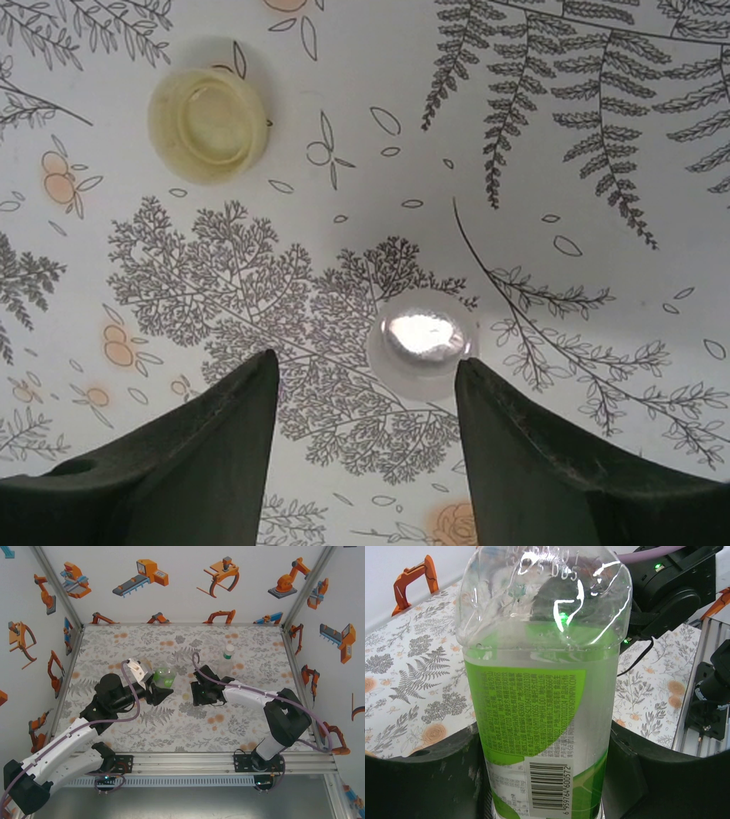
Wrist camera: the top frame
From the hand's current position, the pale yellow cap near <209, 125> is to the left.
The forward distance from the fingertips along the gripper's axis to the pale yellow cap near <209, 125> is 5.4 cm.
